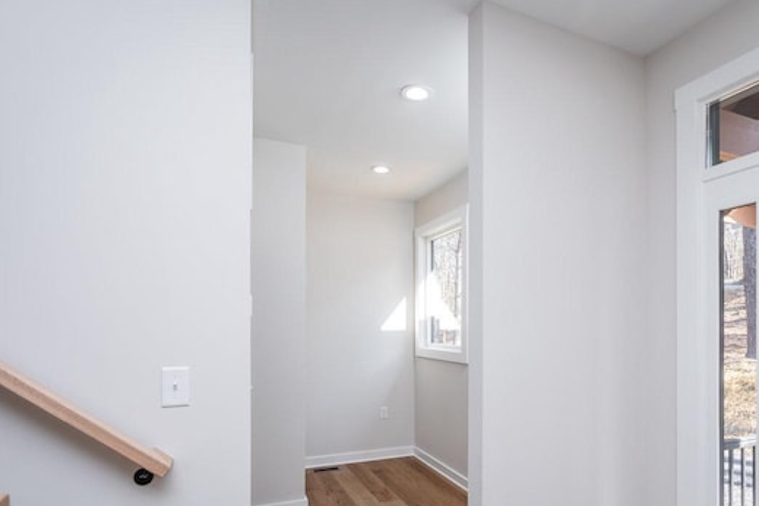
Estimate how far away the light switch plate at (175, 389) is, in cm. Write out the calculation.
Endpoints: (175, 366), (175, 407)
True size ≈ 11.6 cm
Size in the image = 407 - 366 = 41 px
Focal length ≈ 460 px
Depth = focal length · true size / size in the image = 460 · 11.6 / 41 = 130.1 cm
